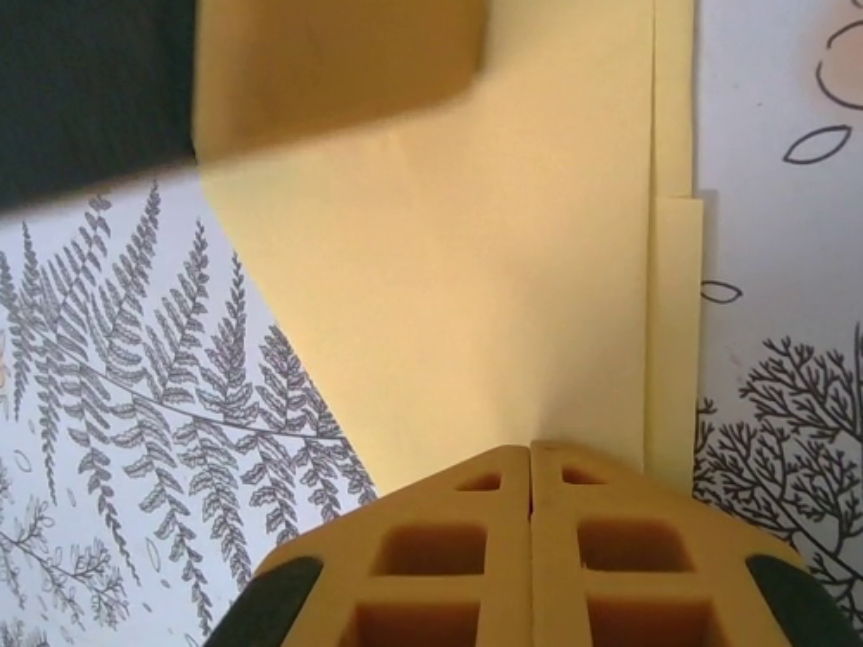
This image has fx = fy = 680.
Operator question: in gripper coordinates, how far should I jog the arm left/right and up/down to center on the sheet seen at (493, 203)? Left 0.5 centimetres, up 3.4 centimetres.
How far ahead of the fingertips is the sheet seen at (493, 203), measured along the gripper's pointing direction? 1.7 centimetres.
